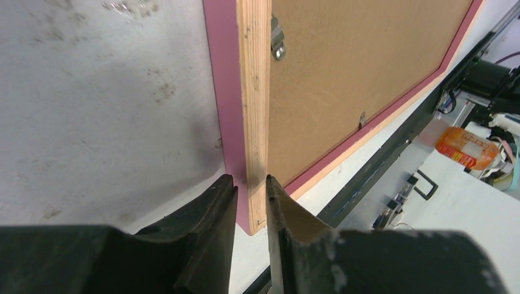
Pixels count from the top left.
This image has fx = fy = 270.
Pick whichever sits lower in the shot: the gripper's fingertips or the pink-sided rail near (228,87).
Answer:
the gripper's fingertips
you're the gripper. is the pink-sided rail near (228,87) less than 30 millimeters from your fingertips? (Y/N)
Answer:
N
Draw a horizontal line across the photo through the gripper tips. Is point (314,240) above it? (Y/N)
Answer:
N
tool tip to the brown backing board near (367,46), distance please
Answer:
13.0 centimeters
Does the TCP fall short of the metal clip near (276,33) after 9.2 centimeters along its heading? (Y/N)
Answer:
N
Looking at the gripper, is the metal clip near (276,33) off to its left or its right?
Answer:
right
